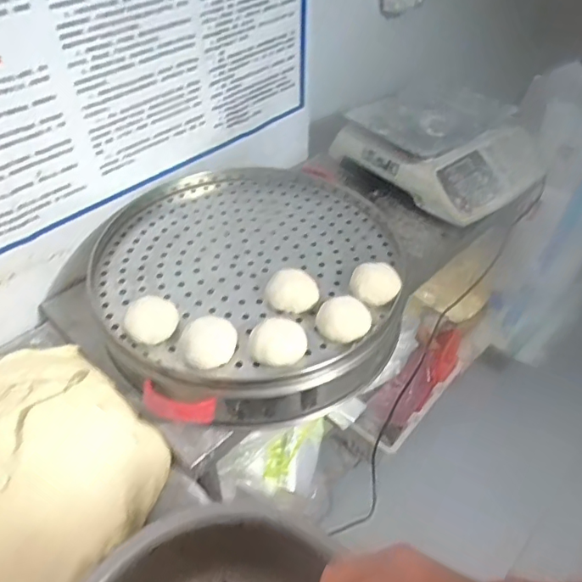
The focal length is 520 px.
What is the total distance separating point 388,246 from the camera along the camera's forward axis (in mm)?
854

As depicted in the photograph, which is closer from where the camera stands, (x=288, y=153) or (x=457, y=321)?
(x=288, y=153)

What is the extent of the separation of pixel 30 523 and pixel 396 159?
0.845 m

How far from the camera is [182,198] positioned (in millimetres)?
935

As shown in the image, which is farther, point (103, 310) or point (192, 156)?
point (192, 156)

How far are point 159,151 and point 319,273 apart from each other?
34.7 centimetres

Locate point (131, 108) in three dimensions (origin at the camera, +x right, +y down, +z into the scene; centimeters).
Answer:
(-24.6, -28.3, 80.3)

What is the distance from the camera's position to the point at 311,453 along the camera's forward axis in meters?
1.025

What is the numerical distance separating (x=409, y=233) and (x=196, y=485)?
60.9 cm

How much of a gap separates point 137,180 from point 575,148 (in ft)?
3.489

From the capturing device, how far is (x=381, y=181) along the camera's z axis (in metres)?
1.075

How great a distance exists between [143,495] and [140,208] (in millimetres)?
493

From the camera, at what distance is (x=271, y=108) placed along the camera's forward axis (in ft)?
3.336

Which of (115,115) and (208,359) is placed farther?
(115,115)

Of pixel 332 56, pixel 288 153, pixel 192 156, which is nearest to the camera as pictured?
pixel 192 156

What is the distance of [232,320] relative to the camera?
0.735 metres

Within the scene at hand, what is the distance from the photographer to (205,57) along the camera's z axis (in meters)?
0.852

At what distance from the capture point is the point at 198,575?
0.605 m

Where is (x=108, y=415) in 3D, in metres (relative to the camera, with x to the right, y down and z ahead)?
(-0.232, 0.158, 0.660)

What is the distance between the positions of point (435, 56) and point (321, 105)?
503 mm

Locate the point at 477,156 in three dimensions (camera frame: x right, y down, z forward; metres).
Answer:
(0.379, -0.274, 1.059)

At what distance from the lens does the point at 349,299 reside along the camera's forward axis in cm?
70.9

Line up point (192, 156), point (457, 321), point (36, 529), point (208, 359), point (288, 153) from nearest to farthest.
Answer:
point (36, 529)
point (208, 359)
point (192, 156)
point (288, 153)
point (457, 321)
